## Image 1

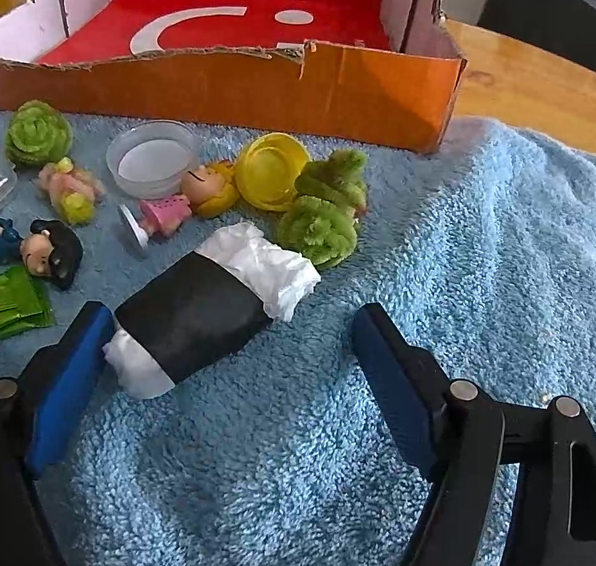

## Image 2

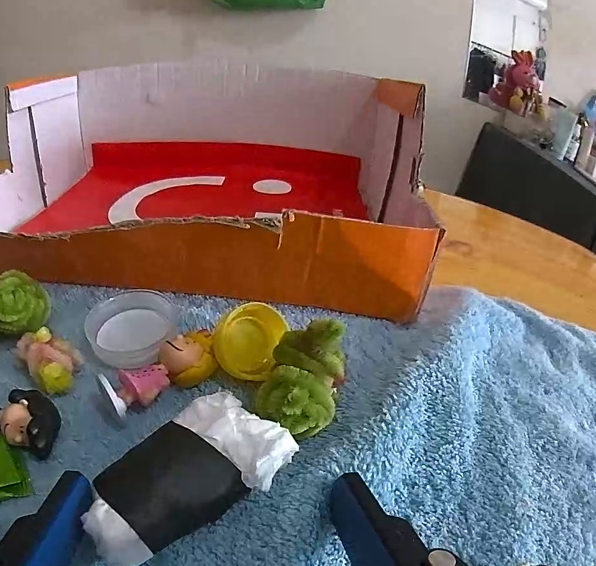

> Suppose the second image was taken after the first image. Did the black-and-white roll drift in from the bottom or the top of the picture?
the top
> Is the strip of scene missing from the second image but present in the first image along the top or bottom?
bottom
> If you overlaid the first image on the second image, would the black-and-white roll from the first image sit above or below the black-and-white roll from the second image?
above
